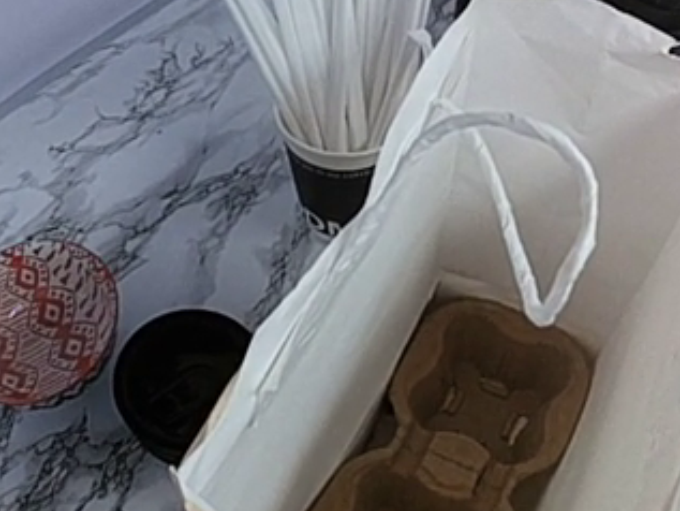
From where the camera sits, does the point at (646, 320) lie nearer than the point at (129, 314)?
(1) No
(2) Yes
(2)

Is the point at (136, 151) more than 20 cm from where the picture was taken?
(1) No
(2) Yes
(2)

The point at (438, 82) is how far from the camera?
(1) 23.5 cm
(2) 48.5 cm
(1)

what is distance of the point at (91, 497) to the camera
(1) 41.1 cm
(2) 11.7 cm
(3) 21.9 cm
(1)

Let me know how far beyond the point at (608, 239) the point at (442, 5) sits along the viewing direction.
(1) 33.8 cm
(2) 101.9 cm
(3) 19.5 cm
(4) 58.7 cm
(1)

